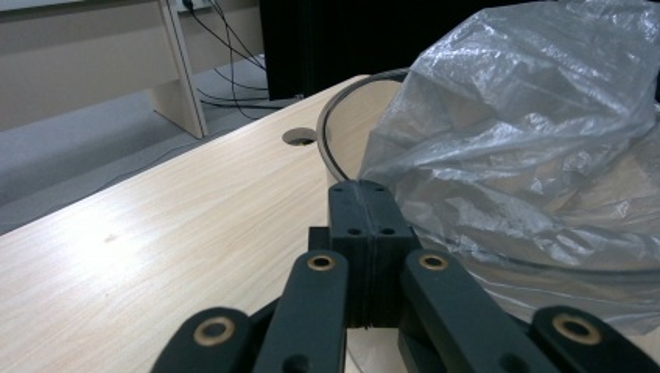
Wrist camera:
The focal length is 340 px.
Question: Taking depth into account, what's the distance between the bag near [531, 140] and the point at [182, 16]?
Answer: approx. 1.61m

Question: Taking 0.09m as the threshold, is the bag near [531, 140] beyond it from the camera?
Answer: yes

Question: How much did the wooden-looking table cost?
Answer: Can't tell from the photo.

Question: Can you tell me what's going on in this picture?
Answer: A dark gripper is held over a light wood-grain table beside crumpled clear plastic and a round rim, with cables and another desk in the background.

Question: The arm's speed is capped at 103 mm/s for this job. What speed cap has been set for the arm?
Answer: 103 mm/s

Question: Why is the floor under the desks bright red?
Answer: It isn't red; it's grey.

